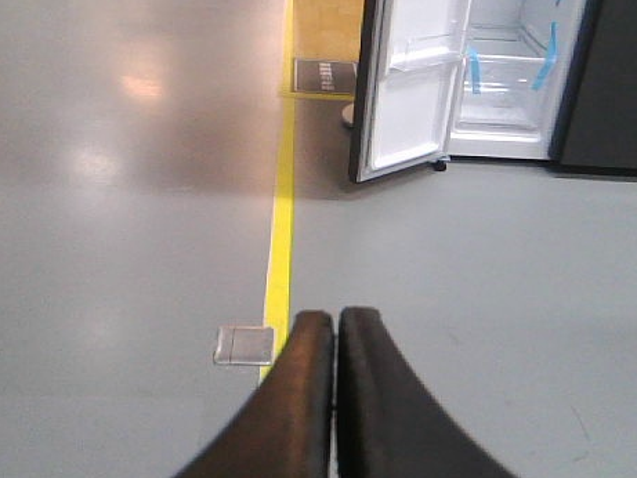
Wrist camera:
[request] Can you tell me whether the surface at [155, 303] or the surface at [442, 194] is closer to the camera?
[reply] the surface at [155, 303]
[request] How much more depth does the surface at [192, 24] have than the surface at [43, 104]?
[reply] 1.00 metres
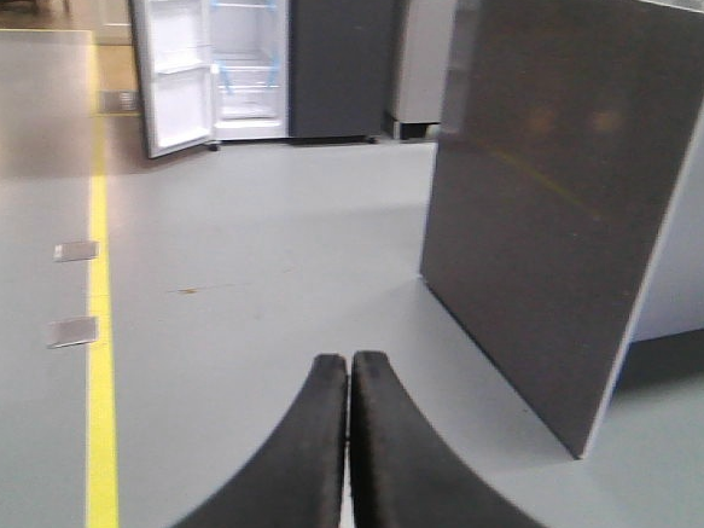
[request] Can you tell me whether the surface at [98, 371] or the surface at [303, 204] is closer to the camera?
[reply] the surface at [98, 371]
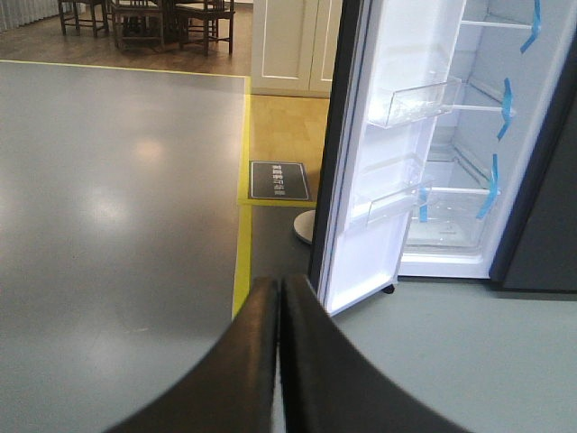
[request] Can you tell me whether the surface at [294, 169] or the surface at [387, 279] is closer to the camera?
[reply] the surface at [387, 279]
